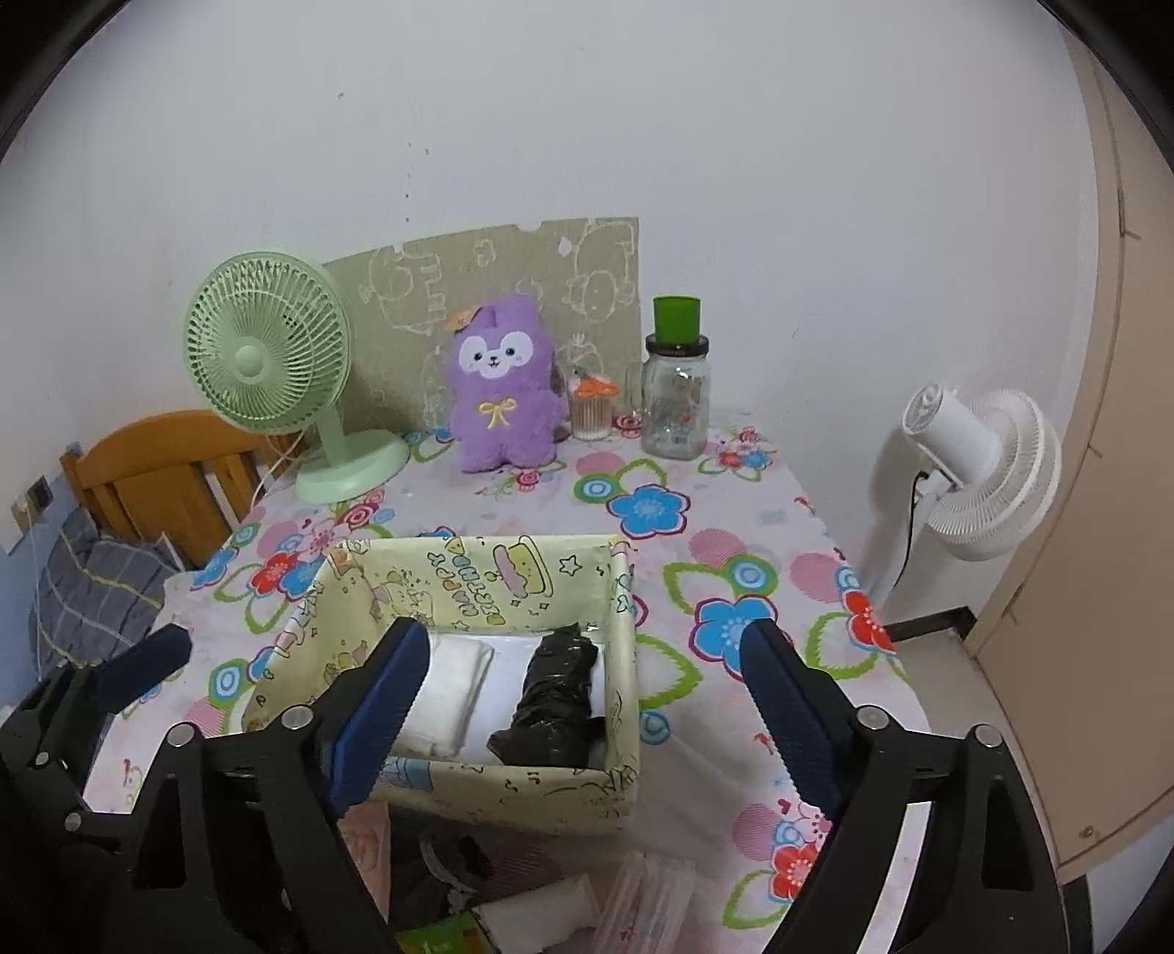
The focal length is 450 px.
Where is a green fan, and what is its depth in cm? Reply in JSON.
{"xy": [266, 336], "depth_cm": 34.7}
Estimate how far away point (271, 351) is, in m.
0.356
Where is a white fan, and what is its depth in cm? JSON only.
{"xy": [968, 442], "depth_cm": 46.2}
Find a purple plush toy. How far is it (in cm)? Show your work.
Pixel: (507, 412)
Edges: (450, 386), (550, 379)
Span in the image = sqrt((550 - 450)**2 + (386 - 379)**2) = 100 px
Physical span ~ 12.2 cm
Depth = focal length * physical span / span in the image = 450 * 12.2 / 100 = 54.9 cm
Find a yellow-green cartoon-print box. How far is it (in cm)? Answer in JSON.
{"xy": [458, 584], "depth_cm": 28.5}
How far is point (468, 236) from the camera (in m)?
0.501
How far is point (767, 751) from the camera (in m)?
0.234
